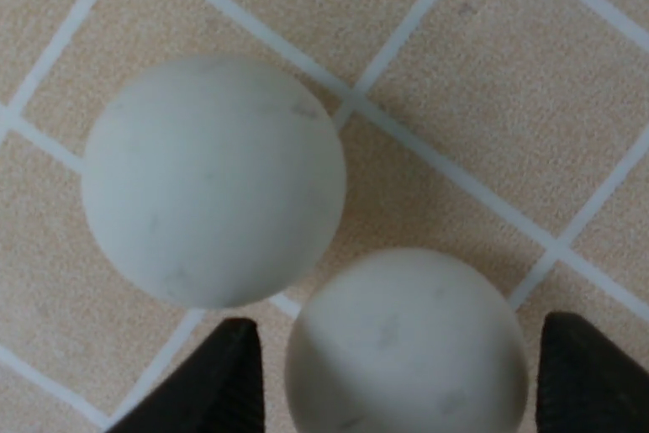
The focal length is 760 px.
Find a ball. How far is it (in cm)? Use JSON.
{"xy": [213, 177], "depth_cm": 10.3}
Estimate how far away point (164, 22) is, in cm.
13.5
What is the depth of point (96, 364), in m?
0.146
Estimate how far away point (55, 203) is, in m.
0.140
